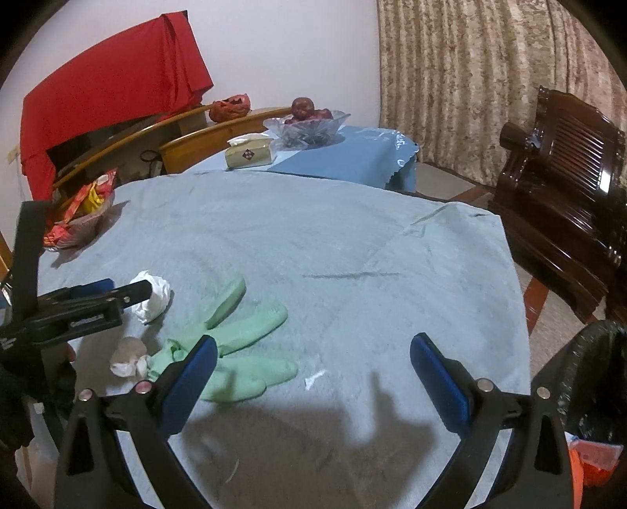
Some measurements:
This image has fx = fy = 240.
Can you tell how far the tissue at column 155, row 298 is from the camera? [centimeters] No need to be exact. The tissue at column 155, row 298 sits about 21 cm away.
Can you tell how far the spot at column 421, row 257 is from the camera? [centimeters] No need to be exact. The spot at column 421, row 257 sits about 25 cm away.
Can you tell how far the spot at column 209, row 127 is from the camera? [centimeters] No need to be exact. The spot at column 209, row 127 sits about 104 cm away.
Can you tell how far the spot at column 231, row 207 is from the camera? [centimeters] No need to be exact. The spot at column 231, row 207 sits about 39 cm away.
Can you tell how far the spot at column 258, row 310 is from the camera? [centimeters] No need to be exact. The spot at column 258, row 310 sits about 22 cm away.
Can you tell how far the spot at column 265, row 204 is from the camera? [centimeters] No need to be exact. The spot at column 265, row 204 sits about 38 cm away.
